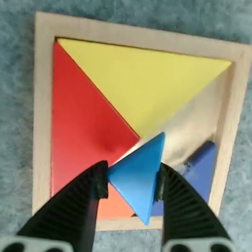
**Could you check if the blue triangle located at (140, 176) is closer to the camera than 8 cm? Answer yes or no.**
No

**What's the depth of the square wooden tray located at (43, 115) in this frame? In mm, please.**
Approx. 123 mm

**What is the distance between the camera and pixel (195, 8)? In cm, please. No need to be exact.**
Approx. 13 cm

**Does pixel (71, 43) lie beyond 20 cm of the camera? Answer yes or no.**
No

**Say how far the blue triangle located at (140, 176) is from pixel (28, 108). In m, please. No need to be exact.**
Approx. 0.07 m

